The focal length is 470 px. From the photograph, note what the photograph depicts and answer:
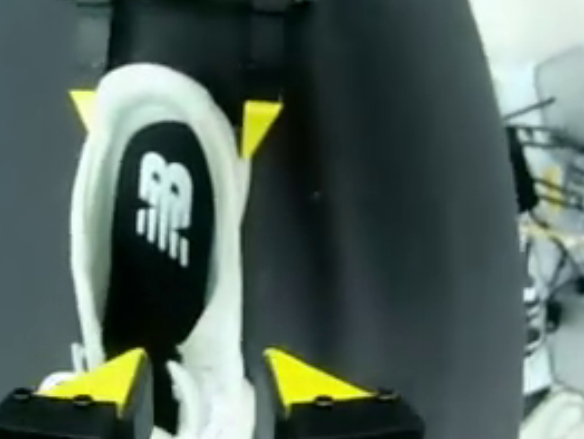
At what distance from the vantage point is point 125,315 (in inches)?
9.78

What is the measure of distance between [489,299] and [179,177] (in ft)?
0.762

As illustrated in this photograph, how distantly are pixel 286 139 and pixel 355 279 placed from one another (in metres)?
0.102

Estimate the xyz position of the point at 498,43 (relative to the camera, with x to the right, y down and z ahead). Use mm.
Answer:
(569, -447, 1114)

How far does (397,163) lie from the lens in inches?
12.17

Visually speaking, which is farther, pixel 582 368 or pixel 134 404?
pixel 582 368

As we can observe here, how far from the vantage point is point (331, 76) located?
30.3 centimetres

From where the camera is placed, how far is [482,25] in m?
1.107

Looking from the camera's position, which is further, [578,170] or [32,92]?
[578,170]

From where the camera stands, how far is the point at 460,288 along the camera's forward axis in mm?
316

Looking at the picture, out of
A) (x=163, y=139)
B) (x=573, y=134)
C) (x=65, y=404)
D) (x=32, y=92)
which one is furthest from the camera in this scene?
(x=573, y=134)

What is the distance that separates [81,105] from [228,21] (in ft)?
0.370

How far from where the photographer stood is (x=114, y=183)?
0.811 feet

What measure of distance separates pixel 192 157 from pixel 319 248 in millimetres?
103

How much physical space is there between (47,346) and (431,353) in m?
0.265

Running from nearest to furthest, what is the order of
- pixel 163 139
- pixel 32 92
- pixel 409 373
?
pixel 163 139 → pixel 32 92 → pixel 409 373

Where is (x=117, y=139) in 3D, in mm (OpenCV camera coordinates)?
(-91, -41, 231)

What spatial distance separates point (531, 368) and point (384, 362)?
0.925m

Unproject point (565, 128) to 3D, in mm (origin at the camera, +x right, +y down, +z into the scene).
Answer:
(624, -184, 921)

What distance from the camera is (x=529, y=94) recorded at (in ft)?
3.319

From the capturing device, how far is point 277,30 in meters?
0.254

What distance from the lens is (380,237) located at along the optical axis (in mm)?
308

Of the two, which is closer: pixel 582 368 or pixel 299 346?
pixel 299 346
